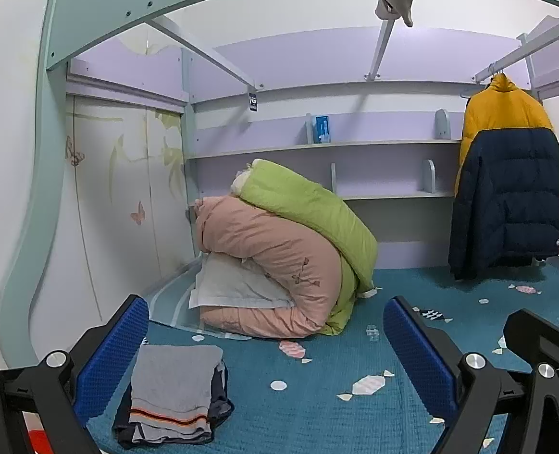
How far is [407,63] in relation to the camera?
1.150 m

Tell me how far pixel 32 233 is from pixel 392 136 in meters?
1.442

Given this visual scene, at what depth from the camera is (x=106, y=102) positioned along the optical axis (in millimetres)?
874

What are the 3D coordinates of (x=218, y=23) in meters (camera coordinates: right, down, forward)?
(-0.318, -1.105, 1.303)

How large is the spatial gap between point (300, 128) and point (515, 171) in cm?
99.6

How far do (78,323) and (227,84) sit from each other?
4.160 feet

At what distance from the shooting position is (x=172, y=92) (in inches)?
49.65

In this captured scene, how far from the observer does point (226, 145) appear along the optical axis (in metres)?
1.453

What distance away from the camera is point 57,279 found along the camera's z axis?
2.268 feet

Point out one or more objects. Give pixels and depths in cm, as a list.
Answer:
- yellow-and-navy puffer jacket [506, 194]: 92.0 cm
- bed [314, 444]: 49.6 cm

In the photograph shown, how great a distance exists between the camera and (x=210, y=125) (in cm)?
146.7

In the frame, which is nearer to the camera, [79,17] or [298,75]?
[79,17]

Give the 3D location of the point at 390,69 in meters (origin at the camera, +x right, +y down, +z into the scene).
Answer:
(0.532, -0.733, 1.178)

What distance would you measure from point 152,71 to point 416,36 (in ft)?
4.122

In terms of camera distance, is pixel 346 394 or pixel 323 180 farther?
pixel 323 180

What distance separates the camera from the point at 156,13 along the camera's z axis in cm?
46.9

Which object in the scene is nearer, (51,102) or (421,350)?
(421,350)

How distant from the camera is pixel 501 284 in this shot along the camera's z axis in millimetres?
1029
